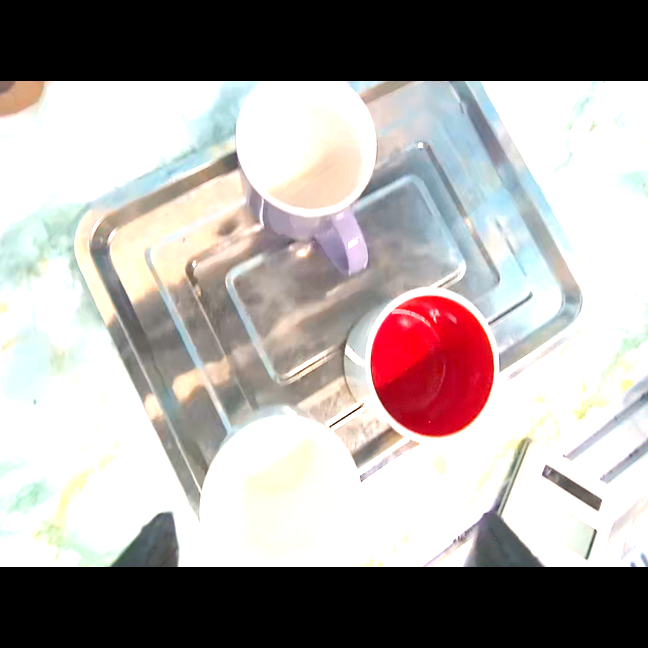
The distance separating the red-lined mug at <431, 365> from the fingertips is 0.268 m.
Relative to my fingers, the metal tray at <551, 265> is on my right.
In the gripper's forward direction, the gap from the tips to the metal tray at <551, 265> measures 0.283 m.
